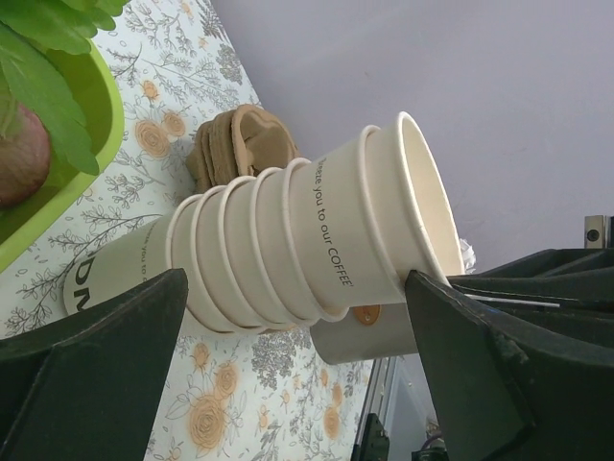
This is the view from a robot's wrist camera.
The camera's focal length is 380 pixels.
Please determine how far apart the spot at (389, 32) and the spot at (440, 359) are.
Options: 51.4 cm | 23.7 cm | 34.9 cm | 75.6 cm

51.4 cm

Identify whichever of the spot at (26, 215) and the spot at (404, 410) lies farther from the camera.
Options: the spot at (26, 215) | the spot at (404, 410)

the spot at (404, 410)

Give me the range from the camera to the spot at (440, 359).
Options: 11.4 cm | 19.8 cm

11.4 cm

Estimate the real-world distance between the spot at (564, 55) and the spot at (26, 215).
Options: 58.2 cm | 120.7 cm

58.2 cm

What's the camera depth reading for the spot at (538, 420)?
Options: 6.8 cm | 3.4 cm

6.8 cm

